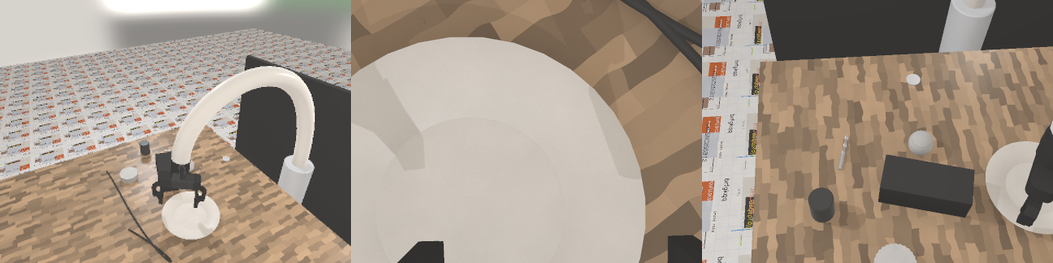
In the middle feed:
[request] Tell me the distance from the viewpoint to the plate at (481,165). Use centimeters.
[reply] Close to 15.1 centimeters.
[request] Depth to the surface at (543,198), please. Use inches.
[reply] Estimated at 6.1 inches.
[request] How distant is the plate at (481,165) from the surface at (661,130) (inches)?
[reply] Around 3.5 inches, point to point.
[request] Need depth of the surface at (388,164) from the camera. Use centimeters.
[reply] Maybe 14.8 centimeters.
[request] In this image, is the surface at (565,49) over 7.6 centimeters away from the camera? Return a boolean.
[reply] True
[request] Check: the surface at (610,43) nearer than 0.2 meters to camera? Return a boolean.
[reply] True
